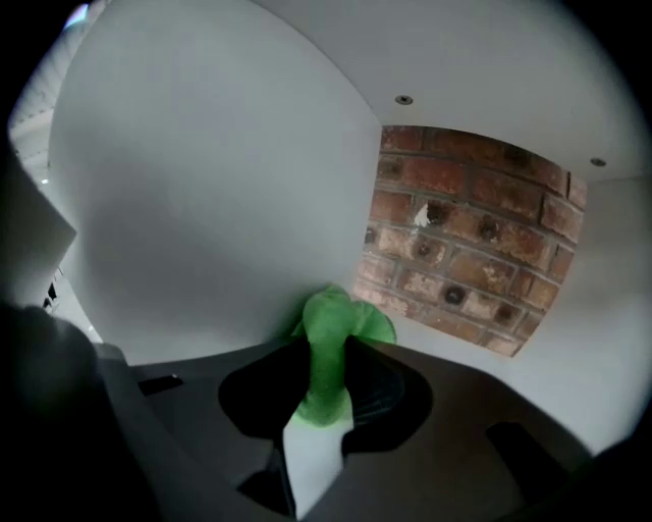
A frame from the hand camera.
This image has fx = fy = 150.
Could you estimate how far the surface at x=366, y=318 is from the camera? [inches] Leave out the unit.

4

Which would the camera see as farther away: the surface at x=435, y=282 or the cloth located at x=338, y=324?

surface at x=435, y=282

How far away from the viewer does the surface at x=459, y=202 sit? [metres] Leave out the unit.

0.17

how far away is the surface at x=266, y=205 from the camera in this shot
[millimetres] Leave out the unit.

65

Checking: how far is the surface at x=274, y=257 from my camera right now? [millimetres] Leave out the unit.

80

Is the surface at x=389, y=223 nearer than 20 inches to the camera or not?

Yes.

